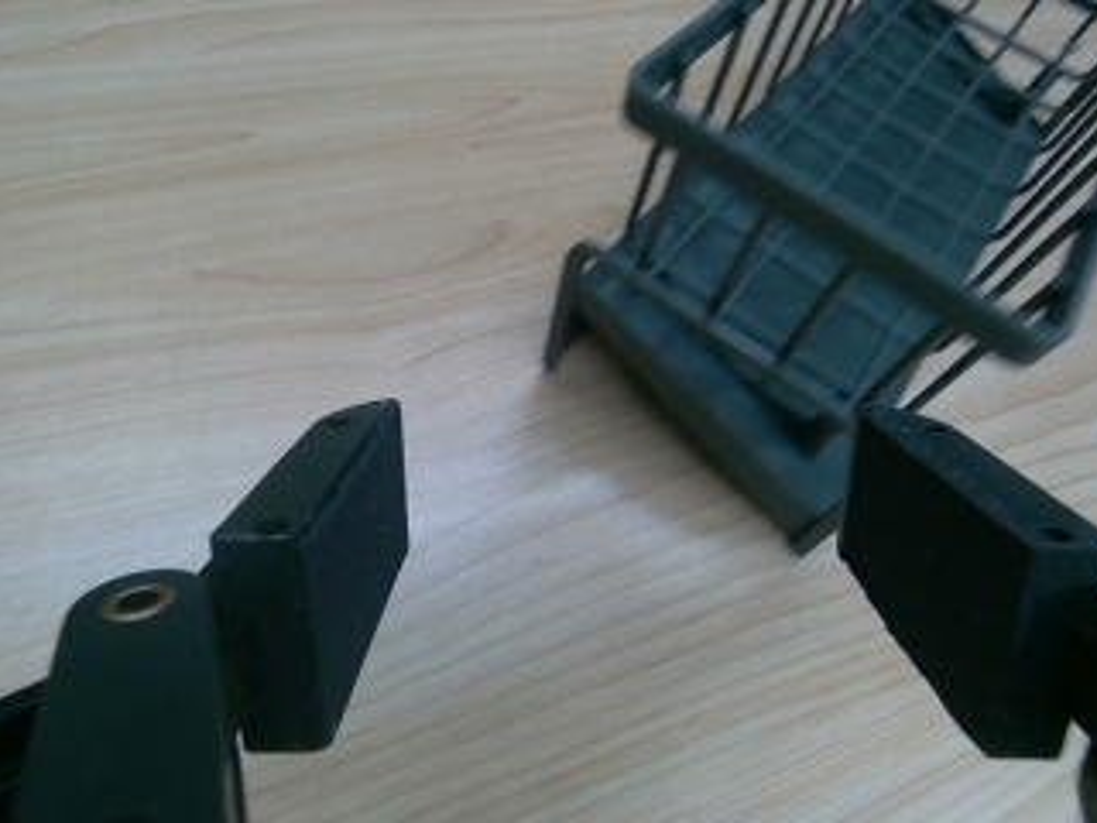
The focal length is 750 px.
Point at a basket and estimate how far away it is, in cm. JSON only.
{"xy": [896, 138], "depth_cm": 25.5}
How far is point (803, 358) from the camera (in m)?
0.198
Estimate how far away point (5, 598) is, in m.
0.174
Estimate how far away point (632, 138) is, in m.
0.287
